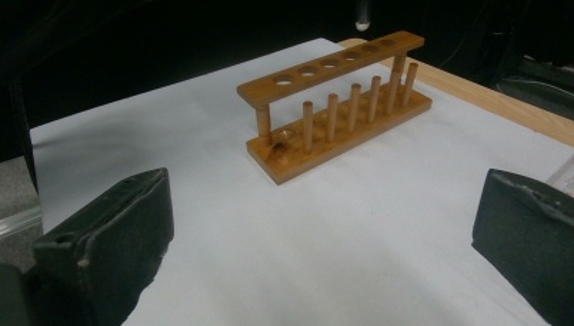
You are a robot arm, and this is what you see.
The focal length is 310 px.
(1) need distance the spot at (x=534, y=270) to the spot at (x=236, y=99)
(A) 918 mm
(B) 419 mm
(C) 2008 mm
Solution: B
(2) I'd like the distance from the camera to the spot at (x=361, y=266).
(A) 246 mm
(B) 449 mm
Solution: A
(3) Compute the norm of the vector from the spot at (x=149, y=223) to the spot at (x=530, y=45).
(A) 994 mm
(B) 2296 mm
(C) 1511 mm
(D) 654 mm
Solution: B
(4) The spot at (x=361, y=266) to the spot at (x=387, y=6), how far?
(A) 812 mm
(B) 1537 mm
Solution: B
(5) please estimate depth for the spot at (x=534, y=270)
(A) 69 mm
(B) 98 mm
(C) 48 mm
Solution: A
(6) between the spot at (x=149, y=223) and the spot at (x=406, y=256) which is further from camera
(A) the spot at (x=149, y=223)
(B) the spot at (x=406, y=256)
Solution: B
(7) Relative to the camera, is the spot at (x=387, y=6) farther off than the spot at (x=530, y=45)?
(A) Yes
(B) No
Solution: B
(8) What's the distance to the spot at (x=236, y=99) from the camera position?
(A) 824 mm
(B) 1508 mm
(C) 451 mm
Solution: C
